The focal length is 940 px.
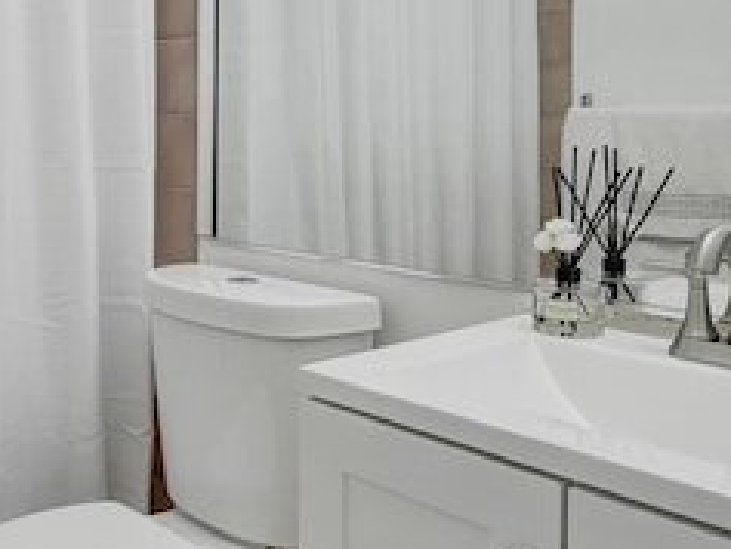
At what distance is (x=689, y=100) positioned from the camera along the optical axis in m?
1.27

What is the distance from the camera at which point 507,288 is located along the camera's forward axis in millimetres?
1427

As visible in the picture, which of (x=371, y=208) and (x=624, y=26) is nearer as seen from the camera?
(x=624, y=26)

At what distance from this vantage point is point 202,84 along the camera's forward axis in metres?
1.81

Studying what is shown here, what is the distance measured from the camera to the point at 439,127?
4.89 ft

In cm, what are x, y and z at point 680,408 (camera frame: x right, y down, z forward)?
(33, 14, 117)

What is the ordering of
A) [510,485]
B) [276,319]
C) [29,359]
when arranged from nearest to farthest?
[510,485], [276,319], [29,359]

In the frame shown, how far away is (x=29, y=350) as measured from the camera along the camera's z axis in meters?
1.70

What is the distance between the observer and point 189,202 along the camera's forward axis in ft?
6.13

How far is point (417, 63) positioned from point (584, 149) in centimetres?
31

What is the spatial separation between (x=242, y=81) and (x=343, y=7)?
0.87 feet

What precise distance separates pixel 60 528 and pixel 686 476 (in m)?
0.96

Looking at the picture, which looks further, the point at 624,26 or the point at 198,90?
the point at 198,90

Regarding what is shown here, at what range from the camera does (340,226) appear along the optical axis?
165 centimetres

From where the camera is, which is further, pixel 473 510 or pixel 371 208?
pixel 371 208

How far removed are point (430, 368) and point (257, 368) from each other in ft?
1.33

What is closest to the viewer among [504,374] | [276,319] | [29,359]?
[504,374]

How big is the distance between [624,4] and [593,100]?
5.1 inches

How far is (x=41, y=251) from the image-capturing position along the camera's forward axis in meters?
1.70

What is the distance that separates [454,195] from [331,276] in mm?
289

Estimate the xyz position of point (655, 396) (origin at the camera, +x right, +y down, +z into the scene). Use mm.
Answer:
(306, 126, 1184)

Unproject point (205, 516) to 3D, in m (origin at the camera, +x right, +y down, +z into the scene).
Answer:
(-0.26, 0.38, 1.55)

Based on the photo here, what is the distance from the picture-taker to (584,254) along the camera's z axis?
138 centimetres
